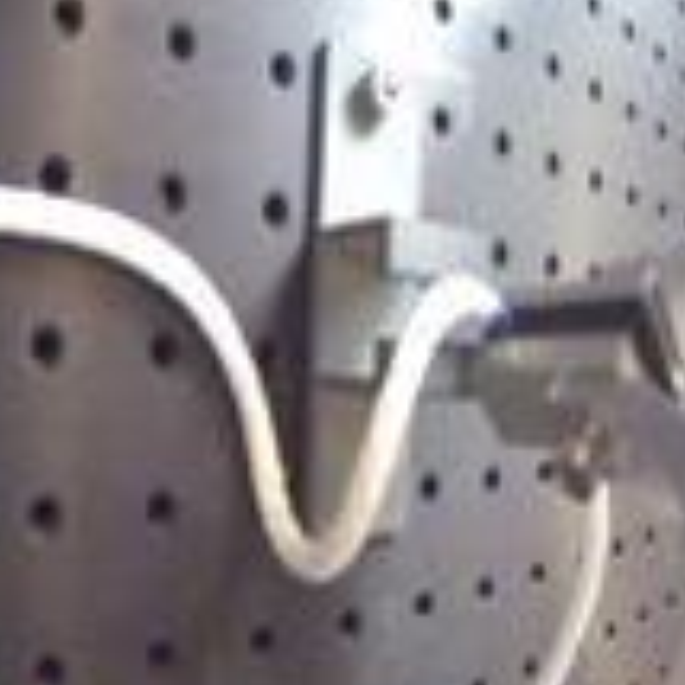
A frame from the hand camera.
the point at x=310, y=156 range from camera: 15 centimetres.
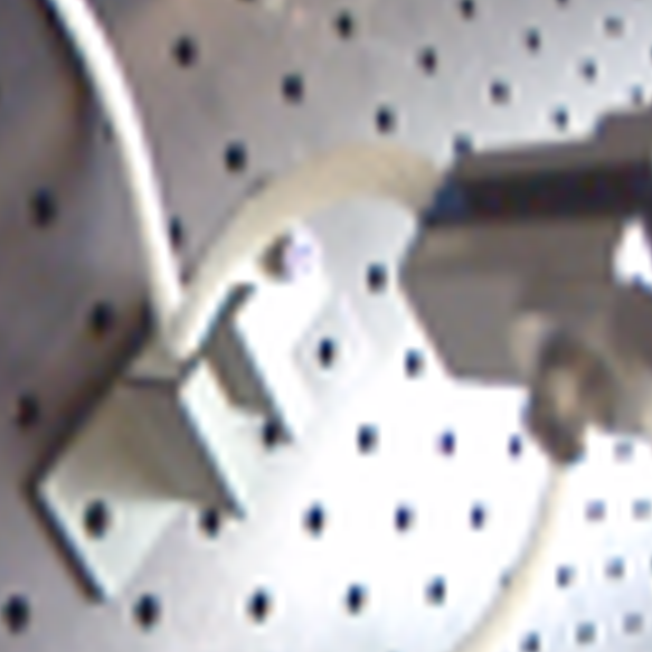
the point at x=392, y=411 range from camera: 29 centimetres.
